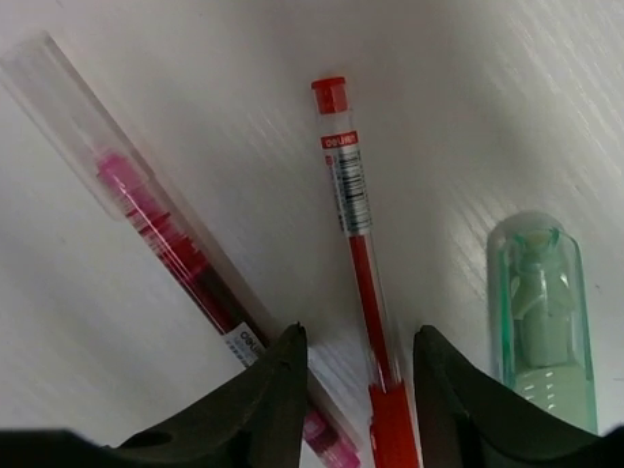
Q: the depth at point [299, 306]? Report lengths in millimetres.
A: about 149 millimetres
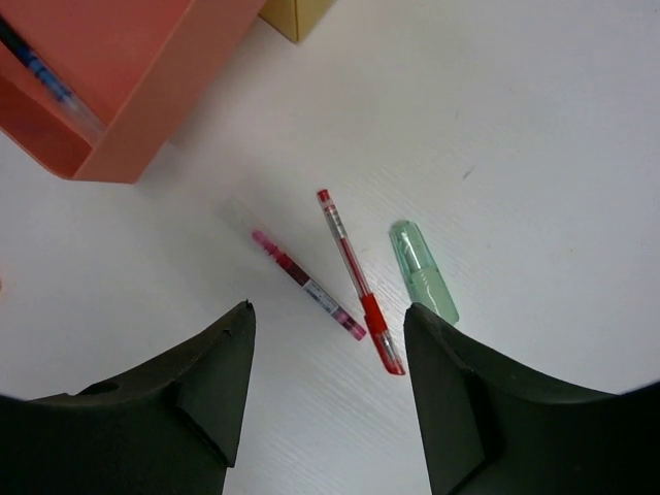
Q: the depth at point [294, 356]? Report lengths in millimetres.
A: about 303 millimetres
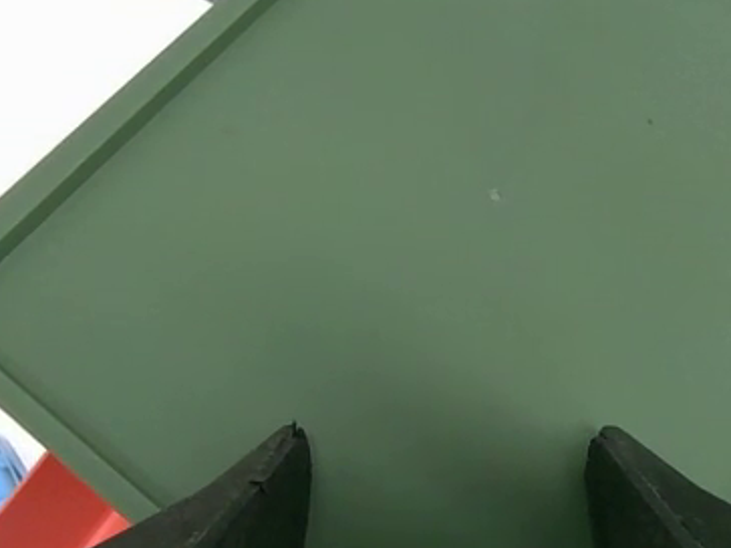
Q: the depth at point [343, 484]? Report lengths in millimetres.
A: about 150 millimetres
